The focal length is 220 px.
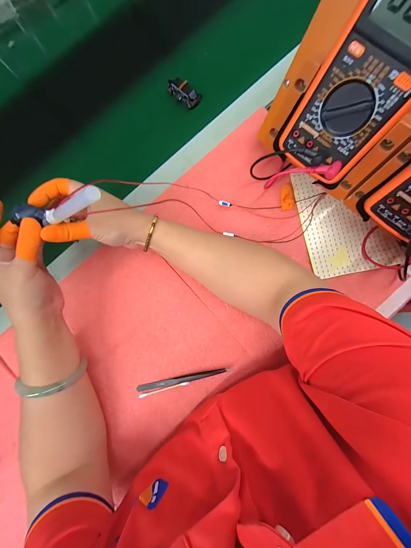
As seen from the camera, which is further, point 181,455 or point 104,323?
point 104,323

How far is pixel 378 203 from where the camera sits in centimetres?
25.1

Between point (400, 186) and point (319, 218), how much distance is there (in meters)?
0.10

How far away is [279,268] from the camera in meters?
0.25

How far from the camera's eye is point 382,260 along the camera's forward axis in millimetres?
313

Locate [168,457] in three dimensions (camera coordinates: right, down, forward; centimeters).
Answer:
(-3.9, 19.8, 24.0)

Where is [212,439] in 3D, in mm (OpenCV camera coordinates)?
(7, 170, 229)

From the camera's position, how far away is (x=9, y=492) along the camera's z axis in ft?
1.00

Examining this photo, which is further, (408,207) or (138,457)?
(138,457)

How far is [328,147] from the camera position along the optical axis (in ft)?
0.79

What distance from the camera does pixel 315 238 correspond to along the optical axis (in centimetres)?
32.4

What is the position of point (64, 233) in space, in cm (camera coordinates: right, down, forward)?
(-14.7, -4.2, 23.3)

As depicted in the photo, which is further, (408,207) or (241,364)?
(241,364)

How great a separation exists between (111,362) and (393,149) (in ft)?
1.37

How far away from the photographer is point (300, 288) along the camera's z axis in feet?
0.80

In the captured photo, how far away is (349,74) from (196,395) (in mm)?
391

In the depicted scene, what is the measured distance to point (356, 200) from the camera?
0.27 metres

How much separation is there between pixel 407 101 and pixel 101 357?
43.6 cm

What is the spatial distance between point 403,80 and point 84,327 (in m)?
0.44

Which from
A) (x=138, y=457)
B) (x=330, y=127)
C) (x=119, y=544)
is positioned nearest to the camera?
(x=119, y=544)

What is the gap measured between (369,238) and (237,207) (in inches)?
7.73

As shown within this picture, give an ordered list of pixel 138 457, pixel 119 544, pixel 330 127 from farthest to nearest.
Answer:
pixel 138 457, pixel 330 127, pixel 119 544

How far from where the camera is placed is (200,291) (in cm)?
32.5
